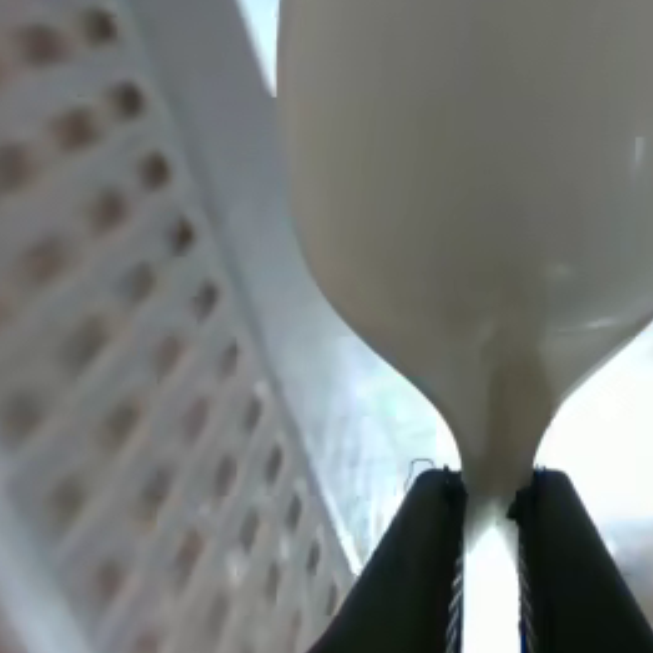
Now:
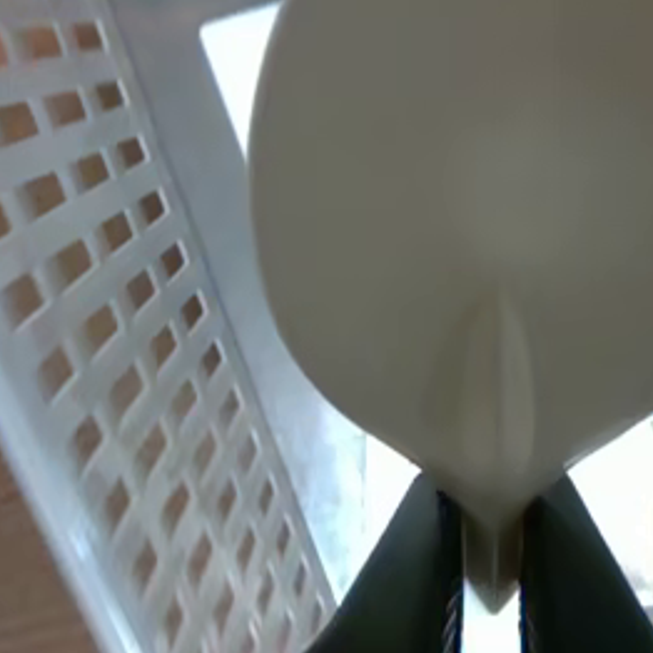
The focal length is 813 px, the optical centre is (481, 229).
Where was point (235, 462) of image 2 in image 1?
[237, 425]
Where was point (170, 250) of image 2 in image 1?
[152, 156]
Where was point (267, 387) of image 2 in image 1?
[275, 326]
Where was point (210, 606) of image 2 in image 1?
[199, 616]
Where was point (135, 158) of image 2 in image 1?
[102, 33]
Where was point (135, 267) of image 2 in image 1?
[101, 178]
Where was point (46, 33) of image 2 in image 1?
out of view
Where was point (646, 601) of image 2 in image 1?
out of view
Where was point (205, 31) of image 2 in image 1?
out of view
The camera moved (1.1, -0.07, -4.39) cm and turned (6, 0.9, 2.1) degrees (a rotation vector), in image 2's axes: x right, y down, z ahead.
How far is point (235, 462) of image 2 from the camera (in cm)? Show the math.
In image 1: (237, 425)
Lens distortion: small
Without the rotation = (237, 425) rotated by (-6, -0.9, -2.1) degrees = (224, 528)
Parallax in y = 528 - 462 = 66 px
Pixels from centre = 528 - 229 = 299 px
Depth = (focal length * move down - pixels from centre * move ahead) / parallax = (813 * (-0.07) - 299 * (-4.39)) / 66 = (-56.91 - (-1312.61)) / 66 = 1255.7 / 66 = 19.0 cm
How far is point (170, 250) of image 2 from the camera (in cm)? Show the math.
In image 1: (152, 156)
Lens distortion: small
Without the rotation = (152, 156) rotated by (-6, -0.9, -2.1) degrees = (137, 253)
Parallax in x = 137 - 170 = -33 px
Pixels from centre = 137 - 481 = -344 px
Depth = (focal length * move right - pixels from centre * move ahead) / parallax = (813 * 1.1 - (-344) * (-4.39)) / (-33) = (894.3 - 1510.16) / (-33) = -615.86 / (-33) = 18.7 cm
